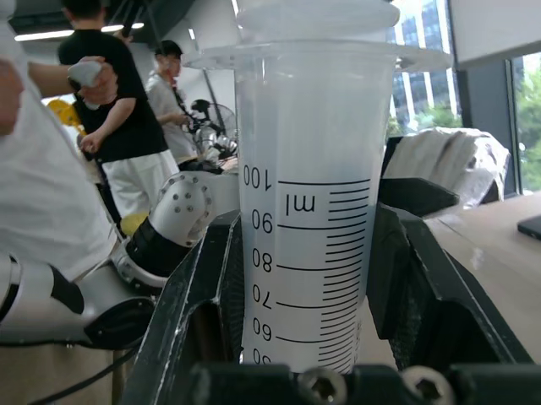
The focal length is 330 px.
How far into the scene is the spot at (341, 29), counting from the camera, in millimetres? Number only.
68

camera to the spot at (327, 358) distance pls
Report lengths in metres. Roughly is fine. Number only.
0.09

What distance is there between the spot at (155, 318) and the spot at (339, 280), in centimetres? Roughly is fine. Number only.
4

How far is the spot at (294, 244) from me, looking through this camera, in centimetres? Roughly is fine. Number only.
8

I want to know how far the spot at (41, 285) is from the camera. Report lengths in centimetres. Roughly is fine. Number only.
27

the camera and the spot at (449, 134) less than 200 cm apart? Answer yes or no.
yes

